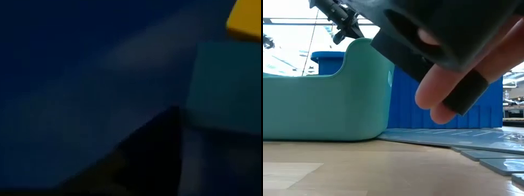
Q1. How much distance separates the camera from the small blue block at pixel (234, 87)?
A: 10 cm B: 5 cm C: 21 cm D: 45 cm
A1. A

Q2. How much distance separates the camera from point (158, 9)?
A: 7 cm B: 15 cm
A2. B

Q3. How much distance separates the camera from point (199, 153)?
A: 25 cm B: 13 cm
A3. B

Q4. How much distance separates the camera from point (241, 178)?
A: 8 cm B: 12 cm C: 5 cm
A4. B

